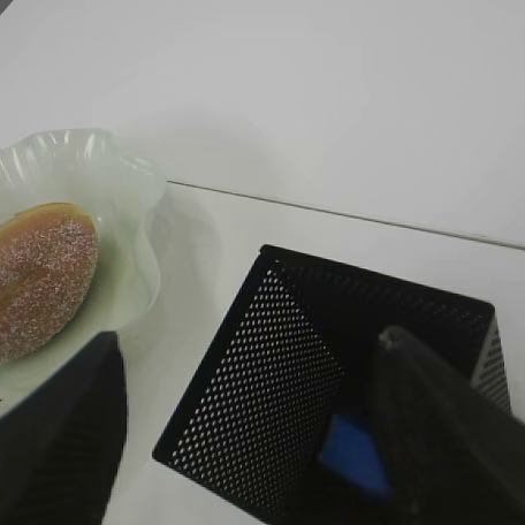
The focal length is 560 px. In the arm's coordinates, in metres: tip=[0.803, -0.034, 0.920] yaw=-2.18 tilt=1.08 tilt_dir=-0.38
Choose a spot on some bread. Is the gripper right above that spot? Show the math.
Bread: at (13, 284)
Going straight down, the gripper lands at: (370, 468)
Error right in the picture ≈ -0.170 m
Error up in the picture ≈ 0.100 m
Picture right, in the arm's axes = (cos(yaw), sin(yaw)) = (cos(-2.18), sin(-2.18)) = (-0.572, -0.820)
Picture up, in the arm's axes = (-sin(yaw), cos(yaw)) = (0.820, -0.572)
Move = error right × picture right + error up × picture up = -0.170 × (-0.572, -0.820) + 0.100 × (0.820, -0.572) = (0.179, 0.082) m
Target = tip + move = (0.803, -0.034) + (0.179, 0.082) = (0.982, 0.048) m
Length of the move = √(0.179² + 0.082²) = 0.197 m
Lined up (within 0.02 m)? 0.197 ≥ 0.02, so no
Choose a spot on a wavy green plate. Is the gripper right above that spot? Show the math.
Wavy green plate: at (128, 192)
Going straight down, the gripper lands at: (370, 468)
Error right in the picture ≈ -0.123 m
Error up in the picture ≈ 0.166 m
Picture right, in the arm's axes = (cos(yaw), sin(yaw)) = (cos(-2.18), sin(-2.18)) = (-0.572, -0.820)
Picture up, in the arm's axes = (-sin(yaw), cos(yaw)) = (0.820, -0.572)
Move = error right × picture right + error up × picture up = -0.123 × (-0.572, -0.820) + 0.166 × (0.820, -0.572) = (0.206, 0.006) m
Target = tip + move = (0.803, -0.034) + (0.206, 0.006) = (1.009, -0.028) m
Length of the move = √(0.206² + 0.006²) = 0.206 m
Lined up (within 0.02 m)? 0.206 ≥ 0.02, so no
